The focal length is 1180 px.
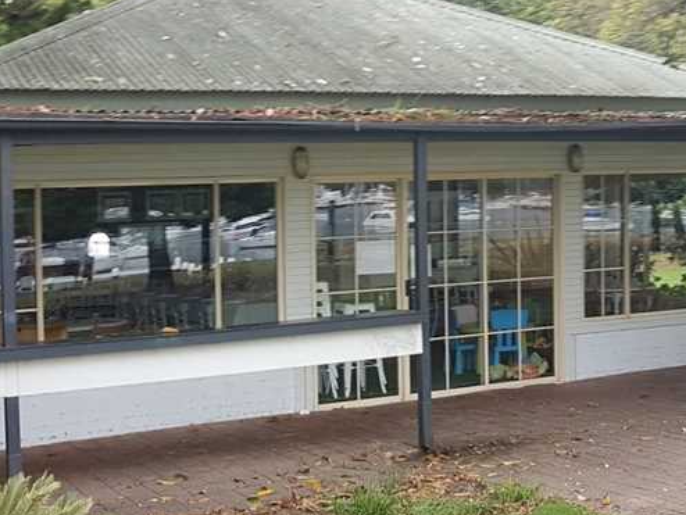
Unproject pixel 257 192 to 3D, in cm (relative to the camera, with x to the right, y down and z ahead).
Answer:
(-80, -61, 1109)

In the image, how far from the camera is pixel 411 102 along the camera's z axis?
11.6 m

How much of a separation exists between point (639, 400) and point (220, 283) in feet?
14.1

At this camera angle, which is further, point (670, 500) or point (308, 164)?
point (308, 164)

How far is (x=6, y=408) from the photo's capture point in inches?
314

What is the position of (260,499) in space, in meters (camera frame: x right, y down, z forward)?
(-0.57, 1.66, 8.17)

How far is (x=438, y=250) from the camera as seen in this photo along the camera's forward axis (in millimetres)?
12071

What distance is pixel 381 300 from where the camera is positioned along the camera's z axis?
1181 cm

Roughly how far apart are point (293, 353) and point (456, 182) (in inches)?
147

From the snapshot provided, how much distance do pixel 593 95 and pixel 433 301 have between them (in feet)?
9.31

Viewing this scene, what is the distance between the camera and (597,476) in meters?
8.54

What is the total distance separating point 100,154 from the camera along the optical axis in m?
10.3

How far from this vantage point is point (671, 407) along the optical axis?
11.2 meters

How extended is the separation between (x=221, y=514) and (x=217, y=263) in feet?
11.5

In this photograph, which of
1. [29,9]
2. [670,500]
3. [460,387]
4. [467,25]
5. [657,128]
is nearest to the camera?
[670,500]

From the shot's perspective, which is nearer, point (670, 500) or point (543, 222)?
point (670, 500)

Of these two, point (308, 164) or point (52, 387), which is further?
point (308, 164)

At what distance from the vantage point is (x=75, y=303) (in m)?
10.4

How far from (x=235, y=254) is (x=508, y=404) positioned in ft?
10.2

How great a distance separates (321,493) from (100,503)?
5.01 feet

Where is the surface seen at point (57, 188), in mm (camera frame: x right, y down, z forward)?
(-2461, -599, 10179)

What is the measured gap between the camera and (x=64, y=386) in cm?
822

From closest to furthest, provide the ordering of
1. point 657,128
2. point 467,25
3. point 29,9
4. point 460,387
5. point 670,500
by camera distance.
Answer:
point 670,500 → point 657,128 → point 460,387 → point 467,25 → point 29,9
